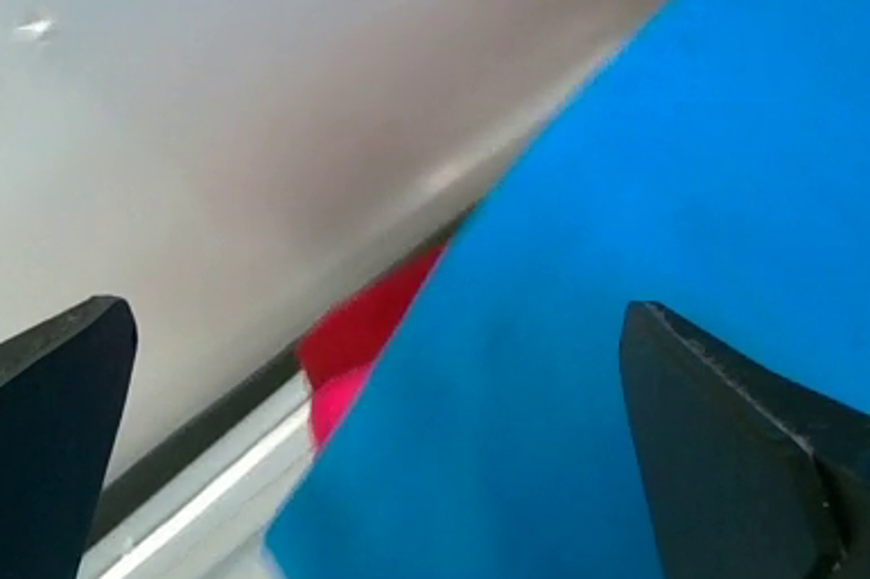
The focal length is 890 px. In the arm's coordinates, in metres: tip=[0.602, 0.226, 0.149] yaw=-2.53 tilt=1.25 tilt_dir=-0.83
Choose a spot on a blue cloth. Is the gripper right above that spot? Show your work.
Blue cloth: pixel (864, 152)
Going straight down, the gripper lands at: (491, 383)
Gap right in the picture ≈ 0.088 m
Gap up in the picture ≈ 0.046 m
Picture right, in the arm's axes = (cos(yaw), sin(yaw)) = (cos(-2.53), sin(-2.53)) = (-0.819, -0.574)
Picture up, in the arm's axes = (-sin(yaw), cos(yaw)) = (0.574, -0.819)
Move = gap right × picture right + gap up × picture up = 0.088 × (-0.819, -0.574) + 0.046 × (0.574, -0.819) = (-0.046, -0.088) m
Target = tip + move = (0.602, 0.226) + (-0.046, -0.088) = (0.556, 0.138) m
Distance to move = √((-0.046)² + (-0.088)²) = 0.099 m
Lined up (within 0.02 m)? 0.099 ≥ 0.02, so no
